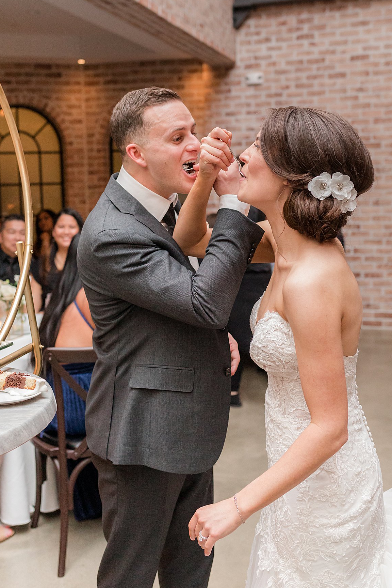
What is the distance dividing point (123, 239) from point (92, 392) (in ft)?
1.56

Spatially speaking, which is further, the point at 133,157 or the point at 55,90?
the point at 55,90

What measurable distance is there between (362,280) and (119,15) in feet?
14.1

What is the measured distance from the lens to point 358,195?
154 cm

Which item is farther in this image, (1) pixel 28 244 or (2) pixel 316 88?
(2) pixel 316 88

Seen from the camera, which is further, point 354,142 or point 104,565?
point 104,565

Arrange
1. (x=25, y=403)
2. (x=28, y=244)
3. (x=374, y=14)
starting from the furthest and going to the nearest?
(x=374, y=14)
(x=28, y=244)
(x=25, y=403)

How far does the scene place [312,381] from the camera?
139 centimetres

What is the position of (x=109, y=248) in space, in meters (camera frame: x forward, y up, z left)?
(1.52, 0.11, 0.21)

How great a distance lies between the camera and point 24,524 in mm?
3105

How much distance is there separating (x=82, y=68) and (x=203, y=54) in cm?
224

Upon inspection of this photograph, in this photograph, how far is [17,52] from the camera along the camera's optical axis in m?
7.70

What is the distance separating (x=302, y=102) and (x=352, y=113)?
63 cm

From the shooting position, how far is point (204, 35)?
6599 millimetres

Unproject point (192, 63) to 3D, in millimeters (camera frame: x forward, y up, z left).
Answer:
(8193, 3044, 42)

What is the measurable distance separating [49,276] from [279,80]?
15.0 ft

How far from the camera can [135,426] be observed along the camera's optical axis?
1620 millimetres

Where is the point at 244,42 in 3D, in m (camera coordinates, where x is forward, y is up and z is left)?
(7.78, 3.16, -0.61)

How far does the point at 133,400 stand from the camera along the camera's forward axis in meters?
1.61

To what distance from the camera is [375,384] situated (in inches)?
214

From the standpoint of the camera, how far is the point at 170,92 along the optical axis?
168 cm

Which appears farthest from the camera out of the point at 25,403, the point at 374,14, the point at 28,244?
the point at 374,14

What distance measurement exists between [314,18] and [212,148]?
6903 mm
